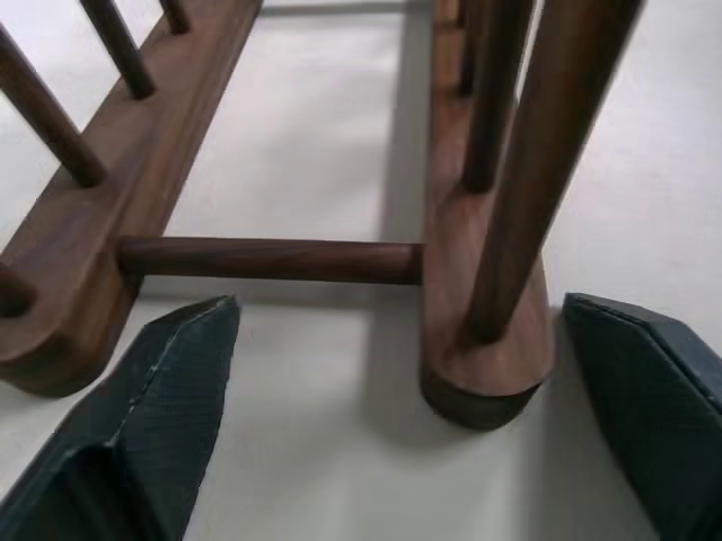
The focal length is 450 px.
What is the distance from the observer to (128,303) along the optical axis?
0.109 m

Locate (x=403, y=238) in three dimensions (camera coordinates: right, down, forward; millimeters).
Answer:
(11, -9, 119)

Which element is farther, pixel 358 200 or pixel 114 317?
pixel 358 200

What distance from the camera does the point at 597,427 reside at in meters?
0.089

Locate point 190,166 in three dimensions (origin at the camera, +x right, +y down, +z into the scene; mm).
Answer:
(-54, -33, 140)

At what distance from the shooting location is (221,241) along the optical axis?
100 mm

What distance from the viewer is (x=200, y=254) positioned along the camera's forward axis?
0.324 feet

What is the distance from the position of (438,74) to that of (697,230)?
8.1 cm

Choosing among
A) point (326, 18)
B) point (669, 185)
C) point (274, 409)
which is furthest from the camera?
point (326, 18)

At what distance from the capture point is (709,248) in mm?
112

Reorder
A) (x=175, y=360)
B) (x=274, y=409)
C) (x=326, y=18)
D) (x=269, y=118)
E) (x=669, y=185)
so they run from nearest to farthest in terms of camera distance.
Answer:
(x=175, y=360) < (x=274, y=409) < (x=669, y=185) < (x=269, y=118) < (x=326, y=18)

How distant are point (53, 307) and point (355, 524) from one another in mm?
73

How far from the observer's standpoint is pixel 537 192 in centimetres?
5.2

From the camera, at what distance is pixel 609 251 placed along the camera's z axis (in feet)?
0.370

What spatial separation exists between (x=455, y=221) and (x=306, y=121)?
78 mm

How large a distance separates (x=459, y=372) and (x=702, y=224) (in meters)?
0.089

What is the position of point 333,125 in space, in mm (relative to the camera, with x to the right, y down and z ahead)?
(-9, -48, 146)

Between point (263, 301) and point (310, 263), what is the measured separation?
20 mm

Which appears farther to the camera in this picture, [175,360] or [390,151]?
[390,151]

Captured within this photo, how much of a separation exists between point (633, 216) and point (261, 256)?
98mm

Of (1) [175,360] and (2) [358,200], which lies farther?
(2) [358,200]

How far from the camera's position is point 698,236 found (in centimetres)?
11.4

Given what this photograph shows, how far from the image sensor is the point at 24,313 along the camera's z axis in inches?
3.47
